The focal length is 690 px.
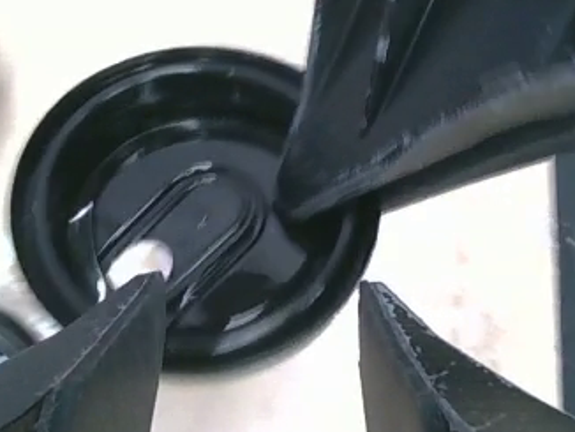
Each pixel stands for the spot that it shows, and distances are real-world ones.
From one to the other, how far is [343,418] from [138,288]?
0.858 feet

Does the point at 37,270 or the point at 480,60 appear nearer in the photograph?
the point at 480,60

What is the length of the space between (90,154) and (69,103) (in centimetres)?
1.4

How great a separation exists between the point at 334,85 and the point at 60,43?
0.881 feet

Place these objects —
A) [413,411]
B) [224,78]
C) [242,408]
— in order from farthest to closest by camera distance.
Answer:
[242,408], [224,78], [413,411]

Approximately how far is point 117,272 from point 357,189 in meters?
0.063

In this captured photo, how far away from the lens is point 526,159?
15.0 centimetres

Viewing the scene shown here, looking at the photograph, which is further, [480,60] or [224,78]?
[224,78]

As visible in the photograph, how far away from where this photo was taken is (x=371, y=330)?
0.408 feet

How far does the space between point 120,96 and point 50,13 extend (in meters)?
0.243

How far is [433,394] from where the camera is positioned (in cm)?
8.6

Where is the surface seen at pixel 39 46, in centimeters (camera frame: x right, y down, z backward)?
(-13.8, -9.4, -37.8)

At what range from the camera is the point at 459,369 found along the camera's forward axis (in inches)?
3.74

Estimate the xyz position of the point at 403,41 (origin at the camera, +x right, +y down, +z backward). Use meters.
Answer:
(0.024, -0.037, -0.142)

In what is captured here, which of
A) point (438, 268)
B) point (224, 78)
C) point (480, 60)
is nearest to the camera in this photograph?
point (480, 60)

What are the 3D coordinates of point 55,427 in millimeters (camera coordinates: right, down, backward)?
(-27, 24, -80)

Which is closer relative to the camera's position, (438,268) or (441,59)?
(441,59)

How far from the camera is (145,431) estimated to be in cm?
12.9

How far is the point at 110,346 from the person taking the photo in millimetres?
103

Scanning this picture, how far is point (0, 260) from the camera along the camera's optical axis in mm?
353

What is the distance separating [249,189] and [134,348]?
6.8 cm

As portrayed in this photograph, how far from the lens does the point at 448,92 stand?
133mm

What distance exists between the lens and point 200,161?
0.182 m
